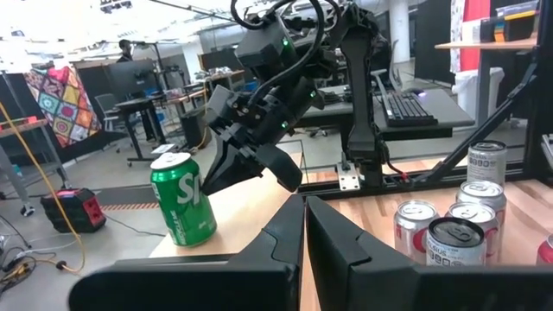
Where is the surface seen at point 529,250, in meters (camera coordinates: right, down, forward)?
(0.415, 0.153, 0.459)

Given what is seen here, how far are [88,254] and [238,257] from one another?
2777mm

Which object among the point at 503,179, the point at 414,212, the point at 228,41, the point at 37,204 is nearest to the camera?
the point at 414,212

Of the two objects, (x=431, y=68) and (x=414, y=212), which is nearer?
(x=414, y=212)

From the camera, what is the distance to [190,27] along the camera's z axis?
16.808ft

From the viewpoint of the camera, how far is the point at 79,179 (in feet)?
13.42

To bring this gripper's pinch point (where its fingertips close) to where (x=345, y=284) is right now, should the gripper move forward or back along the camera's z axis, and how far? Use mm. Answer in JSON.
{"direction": "back", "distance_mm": 48}

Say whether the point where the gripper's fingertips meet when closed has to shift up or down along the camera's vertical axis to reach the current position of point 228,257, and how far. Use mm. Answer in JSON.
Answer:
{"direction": "down", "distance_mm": 93}

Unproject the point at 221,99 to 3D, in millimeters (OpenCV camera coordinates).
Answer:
(-69, -70, 335)

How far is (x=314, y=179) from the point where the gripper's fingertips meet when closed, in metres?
0.73

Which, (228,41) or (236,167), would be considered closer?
(236,167)

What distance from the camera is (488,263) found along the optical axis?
380mm

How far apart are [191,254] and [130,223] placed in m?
2.59

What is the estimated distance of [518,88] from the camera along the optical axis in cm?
59.1

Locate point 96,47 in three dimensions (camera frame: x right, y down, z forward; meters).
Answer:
(-3.159, -1.905, 4.788)

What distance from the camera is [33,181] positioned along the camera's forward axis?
358.7 cm

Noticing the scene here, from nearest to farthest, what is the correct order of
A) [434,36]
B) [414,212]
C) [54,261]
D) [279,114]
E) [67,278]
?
[279,114], [414,212], [67,278], [54,261], [434,36]

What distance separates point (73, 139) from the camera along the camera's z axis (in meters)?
5.08

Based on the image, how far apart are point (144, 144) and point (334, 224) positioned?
16.991 ft

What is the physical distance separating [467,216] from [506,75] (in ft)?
10.57

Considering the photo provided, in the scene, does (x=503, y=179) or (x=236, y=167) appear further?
(x=503, y=179)

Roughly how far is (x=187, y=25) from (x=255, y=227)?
557.6cm

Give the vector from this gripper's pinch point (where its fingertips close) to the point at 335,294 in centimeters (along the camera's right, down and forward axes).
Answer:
(0.4, 1.5, -4.1)

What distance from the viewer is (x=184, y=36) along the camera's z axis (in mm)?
5138

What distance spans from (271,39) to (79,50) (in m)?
5.79

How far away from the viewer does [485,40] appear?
2.34 meters

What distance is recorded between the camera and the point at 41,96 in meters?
4.69
